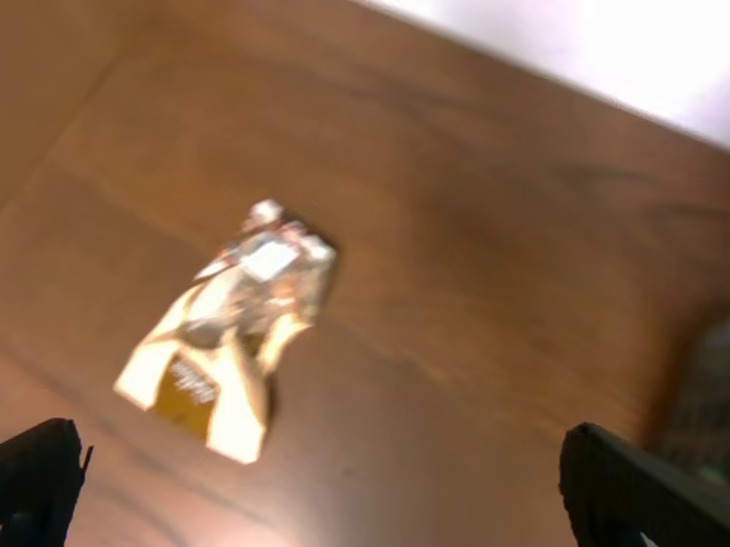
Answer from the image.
What distance is the point at 163,218 from the camera at? I need it in mm. Just the number. 512
How much extra distance from the camera does the point at 534,269 have compared with the point at 25,514? I need it in mm. Just the number. 422
depth from camera for the point at 314,177
I need it in mm. Just the number. 527
what is distance between the point at 31,192 and the point at 314,177
I need it in mm. Just the number. 319
How long would a straight line from the point at 163,218 to the point at 25,514 be? I need it in mm. Just the number. 474
